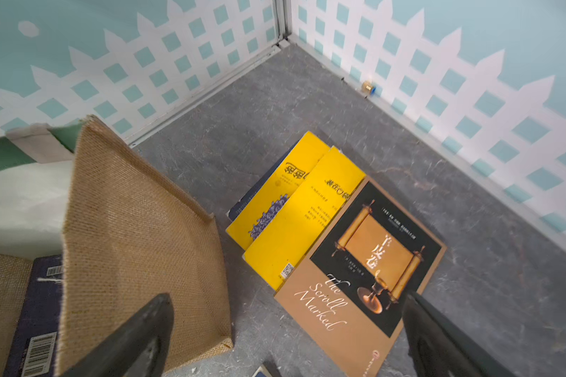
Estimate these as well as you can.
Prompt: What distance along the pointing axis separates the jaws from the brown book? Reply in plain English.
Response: 6.5 inches forward.

